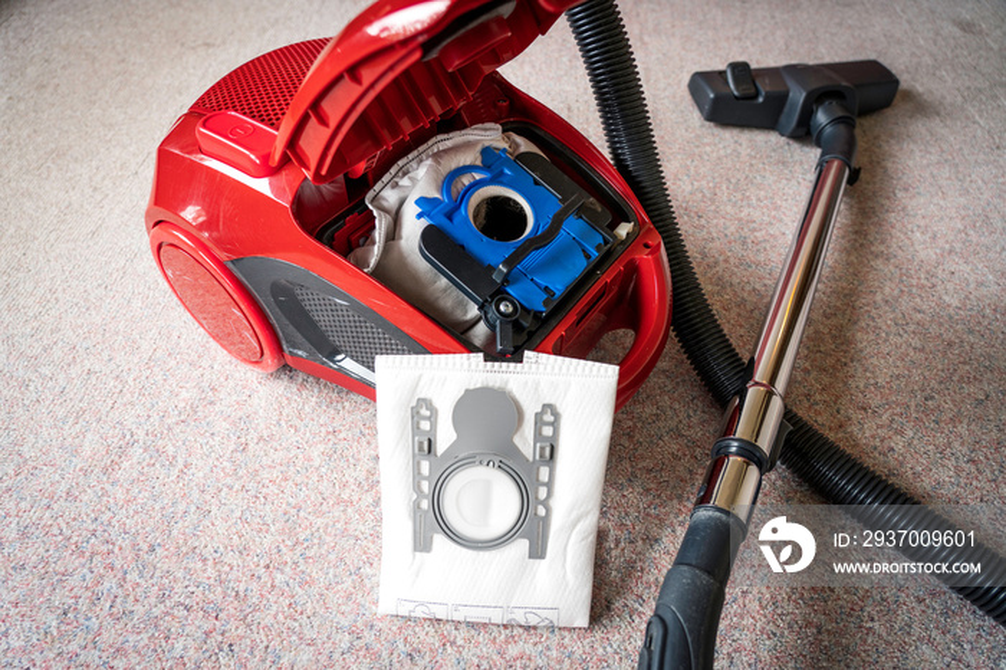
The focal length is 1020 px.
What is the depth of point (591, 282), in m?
1.055
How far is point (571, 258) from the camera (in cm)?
104.4
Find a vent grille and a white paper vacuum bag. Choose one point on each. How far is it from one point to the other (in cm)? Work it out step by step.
Vent grille: pixel (263, 84), depth ≈ 109.8 cm
White paper vacuum bag: pixel (492, 485), depth ≈ 101.2 cm
Gap across the image ≈ 48.9 cm
Depth gap = 109.8 - 101.2 = 8.6 cm
Distance = √(gap across the image² + depth gap²) = √(48.9² + 8.6²) = 49.7 cm
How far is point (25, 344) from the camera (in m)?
1.262
